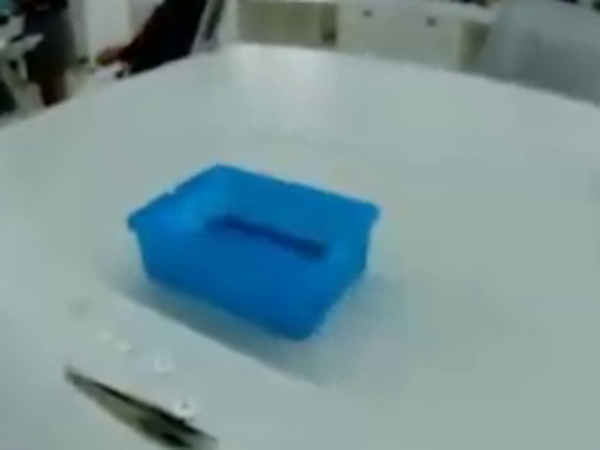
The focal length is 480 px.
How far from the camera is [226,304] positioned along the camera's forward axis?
0.357 m

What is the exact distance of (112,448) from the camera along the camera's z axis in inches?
9.91

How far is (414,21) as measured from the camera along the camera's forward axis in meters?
2.508

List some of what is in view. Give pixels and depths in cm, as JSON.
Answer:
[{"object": "blue container", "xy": [254, 245], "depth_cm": 42.7}]

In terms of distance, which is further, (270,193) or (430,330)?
(270,193)

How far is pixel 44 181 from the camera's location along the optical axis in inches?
21.99

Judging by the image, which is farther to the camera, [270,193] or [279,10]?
[279,10]

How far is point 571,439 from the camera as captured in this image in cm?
24.7

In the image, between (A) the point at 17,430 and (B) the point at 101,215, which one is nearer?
(A) the point at 17,430

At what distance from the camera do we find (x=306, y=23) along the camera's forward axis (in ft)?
12.475

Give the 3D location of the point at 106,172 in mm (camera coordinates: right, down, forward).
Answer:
(-247, -67, 577)

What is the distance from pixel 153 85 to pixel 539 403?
88.0cm

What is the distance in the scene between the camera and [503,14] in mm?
1431

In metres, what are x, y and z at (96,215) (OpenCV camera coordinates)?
(-0.217, -0.010, 0.485)

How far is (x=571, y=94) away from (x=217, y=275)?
150.4 cm

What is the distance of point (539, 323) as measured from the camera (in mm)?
341

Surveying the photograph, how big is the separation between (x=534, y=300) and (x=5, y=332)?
0.434m

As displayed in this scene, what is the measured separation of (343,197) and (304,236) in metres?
0.055
